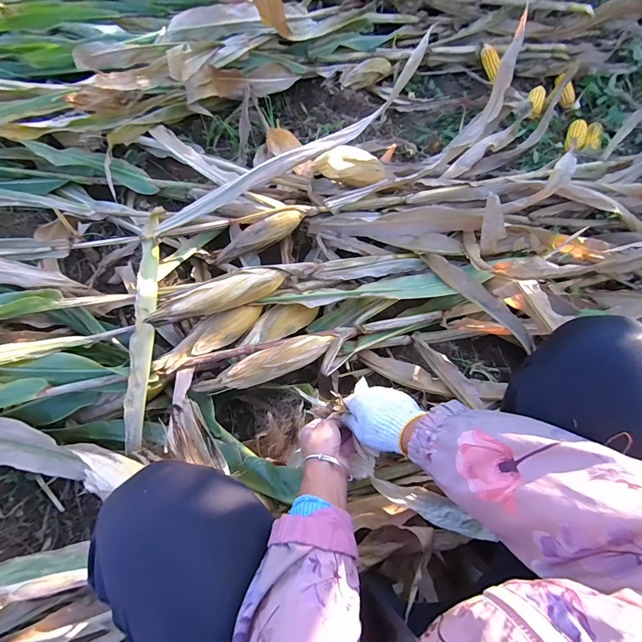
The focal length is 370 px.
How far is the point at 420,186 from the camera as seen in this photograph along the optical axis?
34.76 inches

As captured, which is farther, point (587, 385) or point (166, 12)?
point (166, 12)

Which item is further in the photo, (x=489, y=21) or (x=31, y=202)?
(x=489, y=21)

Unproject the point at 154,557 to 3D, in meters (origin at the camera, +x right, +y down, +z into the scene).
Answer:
(-0.146, 0.207, 0.320)

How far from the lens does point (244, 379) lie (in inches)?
26.21

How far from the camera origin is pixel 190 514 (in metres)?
0.343

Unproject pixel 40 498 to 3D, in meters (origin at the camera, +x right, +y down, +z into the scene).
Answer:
(-0.528, 0.334, 0.687)

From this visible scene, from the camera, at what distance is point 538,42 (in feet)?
4.183

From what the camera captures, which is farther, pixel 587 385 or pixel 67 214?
pixel 67 214

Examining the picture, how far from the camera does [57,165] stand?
890mm

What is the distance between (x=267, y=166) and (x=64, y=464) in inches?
26.34

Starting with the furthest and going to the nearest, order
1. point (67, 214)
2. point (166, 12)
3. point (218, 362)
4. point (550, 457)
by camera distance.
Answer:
point (166, 12) > point (67, 214) > point (218, 362) > point (550, 457)

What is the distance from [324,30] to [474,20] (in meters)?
0.592

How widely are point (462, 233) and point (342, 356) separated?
1.373 feet

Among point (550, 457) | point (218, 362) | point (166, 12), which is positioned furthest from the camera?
point (166, 12)

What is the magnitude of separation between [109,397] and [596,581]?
72.3 cm

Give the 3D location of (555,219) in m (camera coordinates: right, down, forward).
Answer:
(0.576, -0.250, 0.897)

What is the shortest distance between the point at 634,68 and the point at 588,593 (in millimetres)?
1704

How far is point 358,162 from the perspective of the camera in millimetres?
864

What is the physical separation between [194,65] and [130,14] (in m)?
0.487

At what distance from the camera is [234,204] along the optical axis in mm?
858

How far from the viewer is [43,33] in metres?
1.105

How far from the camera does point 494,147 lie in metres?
0.993
